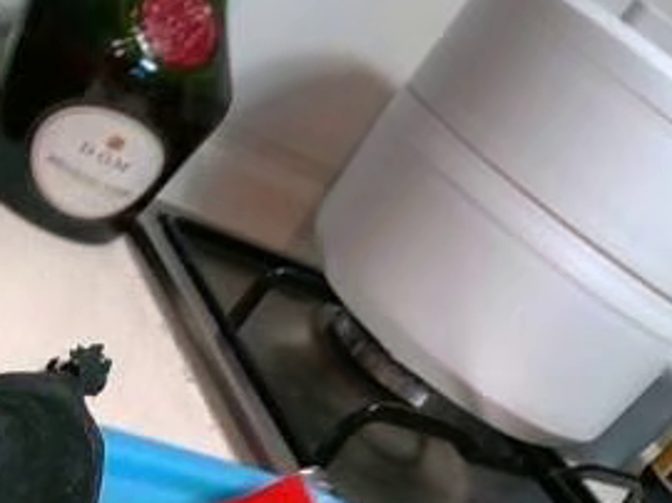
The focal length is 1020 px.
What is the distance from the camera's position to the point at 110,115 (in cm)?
43.2

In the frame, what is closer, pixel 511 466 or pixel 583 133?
pixel 583 133

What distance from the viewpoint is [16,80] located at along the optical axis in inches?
17.18

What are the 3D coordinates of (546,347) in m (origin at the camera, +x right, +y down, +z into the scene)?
(0.092, 0.043, 0.442)

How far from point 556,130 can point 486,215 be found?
0.045 metres

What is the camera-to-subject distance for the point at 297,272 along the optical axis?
0.514 m

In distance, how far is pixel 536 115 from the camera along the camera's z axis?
1.400 feet

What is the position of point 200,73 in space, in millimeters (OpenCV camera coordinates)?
(-59, -76, 445)

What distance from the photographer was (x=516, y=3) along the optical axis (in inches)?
17.44

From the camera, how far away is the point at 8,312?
38.8cm

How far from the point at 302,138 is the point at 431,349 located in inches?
8.81

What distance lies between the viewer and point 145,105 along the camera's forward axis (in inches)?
17.13

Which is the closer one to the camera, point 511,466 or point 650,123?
point 650,123

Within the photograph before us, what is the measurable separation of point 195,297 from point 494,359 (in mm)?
141

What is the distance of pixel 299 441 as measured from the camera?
0.415 metres

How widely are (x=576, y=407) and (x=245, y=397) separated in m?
0.156

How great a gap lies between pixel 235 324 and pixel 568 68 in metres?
0.186

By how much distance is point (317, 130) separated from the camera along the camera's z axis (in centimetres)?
63.0

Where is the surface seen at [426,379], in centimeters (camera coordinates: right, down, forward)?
(4.1, 5.8, 44.9)

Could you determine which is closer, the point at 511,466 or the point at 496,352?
the point at 496,352

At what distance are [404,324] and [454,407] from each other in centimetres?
5.8
